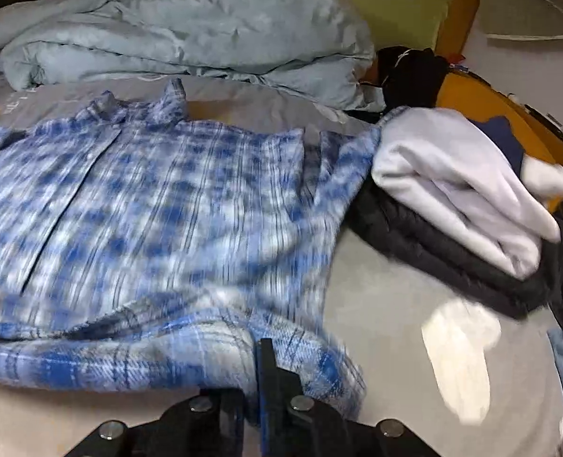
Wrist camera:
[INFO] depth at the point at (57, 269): 192 millimeters
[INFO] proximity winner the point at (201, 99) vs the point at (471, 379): The point at (471, 379)
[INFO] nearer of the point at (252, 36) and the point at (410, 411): The point at (410, 411)
